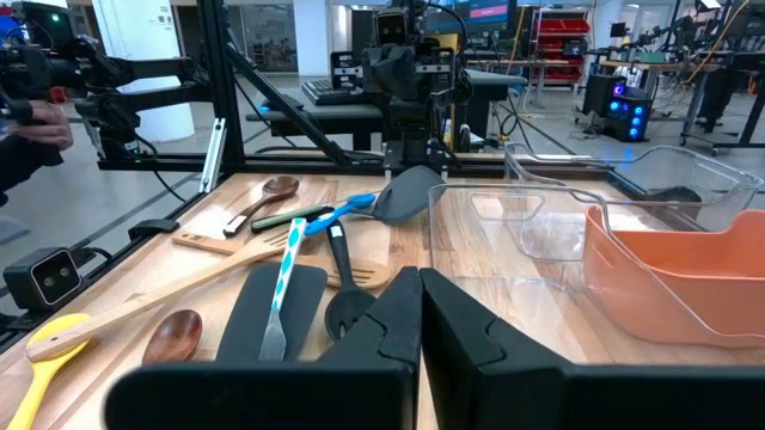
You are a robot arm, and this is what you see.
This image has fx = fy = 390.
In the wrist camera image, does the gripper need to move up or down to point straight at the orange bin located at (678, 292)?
down

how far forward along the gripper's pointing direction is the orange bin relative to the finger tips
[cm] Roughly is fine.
17

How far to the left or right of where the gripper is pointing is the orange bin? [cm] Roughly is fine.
right: 22

